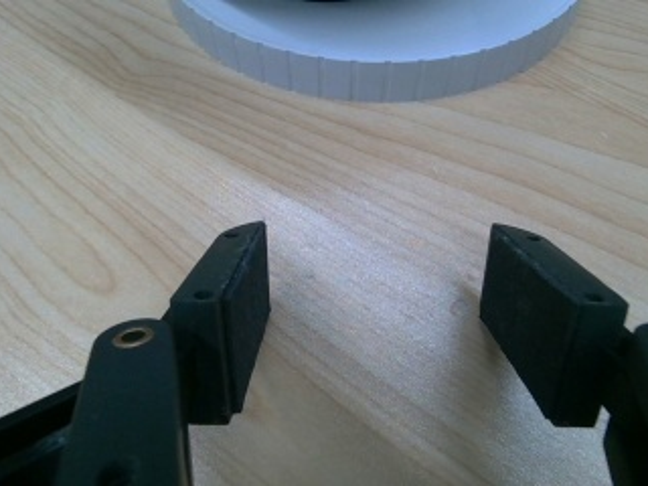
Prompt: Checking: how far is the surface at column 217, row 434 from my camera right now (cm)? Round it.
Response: 10 cm

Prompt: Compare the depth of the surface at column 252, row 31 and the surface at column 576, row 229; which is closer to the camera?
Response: The surface at column 576, row 229

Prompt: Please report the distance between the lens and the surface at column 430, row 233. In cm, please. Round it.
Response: 12 cm

